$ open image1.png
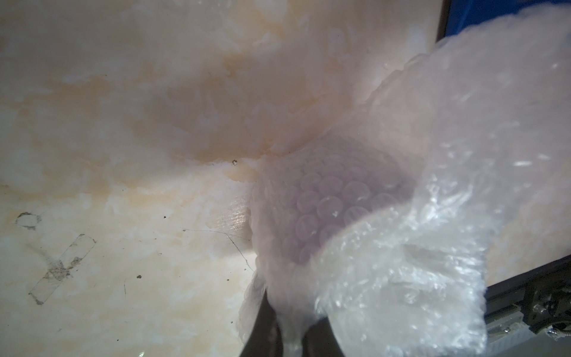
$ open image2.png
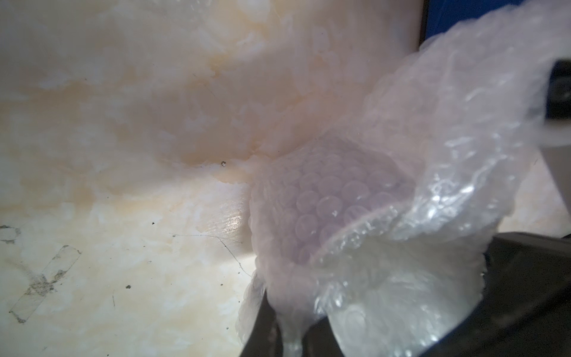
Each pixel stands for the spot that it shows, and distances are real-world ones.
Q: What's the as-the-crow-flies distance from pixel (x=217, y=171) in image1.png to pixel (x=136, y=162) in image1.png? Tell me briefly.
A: That's roughly 5.4 centimeters.
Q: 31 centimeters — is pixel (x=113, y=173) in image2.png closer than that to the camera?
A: Yes
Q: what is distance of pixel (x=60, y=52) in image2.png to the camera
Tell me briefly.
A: Estimated at 11.3 centimeters.
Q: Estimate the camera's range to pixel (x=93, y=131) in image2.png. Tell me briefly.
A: It's 12.6 centimeters away.
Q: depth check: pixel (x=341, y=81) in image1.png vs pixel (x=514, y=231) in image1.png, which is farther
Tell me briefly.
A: Pixel (x=514, y=231) in image1.png.
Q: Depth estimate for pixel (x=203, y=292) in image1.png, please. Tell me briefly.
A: It's 17.8 centimeters away.
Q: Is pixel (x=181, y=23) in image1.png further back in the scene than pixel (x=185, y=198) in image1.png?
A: No
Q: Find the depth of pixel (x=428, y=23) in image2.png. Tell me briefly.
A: I'd say 15.1 centimeters.
